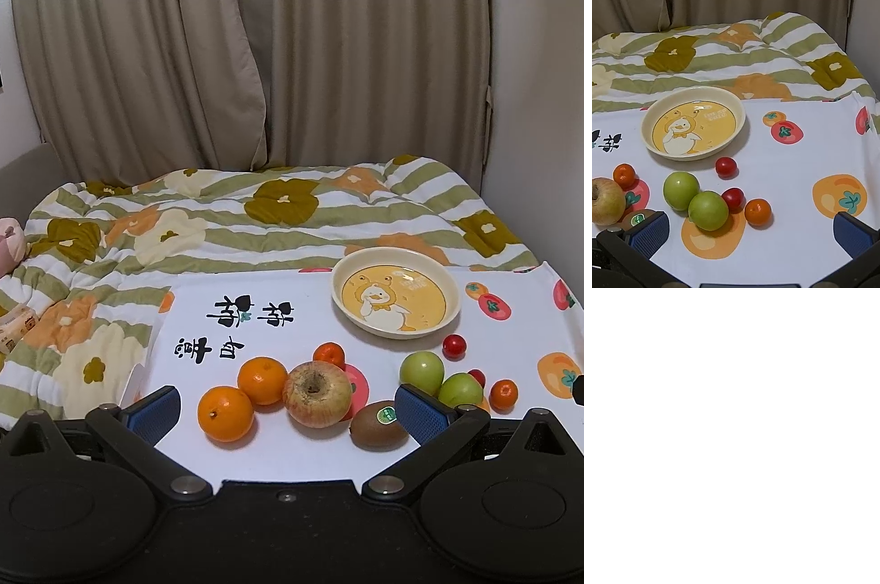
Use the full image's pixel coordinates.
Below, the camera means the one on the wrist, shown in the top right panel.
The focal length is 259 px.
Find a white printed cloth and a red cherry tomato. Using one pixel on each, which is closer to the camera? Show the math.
White printed cloth: pixel (815, 252), depth ≈ 31.6 cm
Red cherry tomato: pixel (733, 199), depth ≈ 35.3 cm
Comparison: 31.6 < 35.3
Closer to the camera: white printed cloth
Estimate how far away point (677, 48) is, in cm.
104.4
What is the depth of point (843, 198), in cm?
36.9
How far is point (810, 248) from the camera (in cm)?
32.0
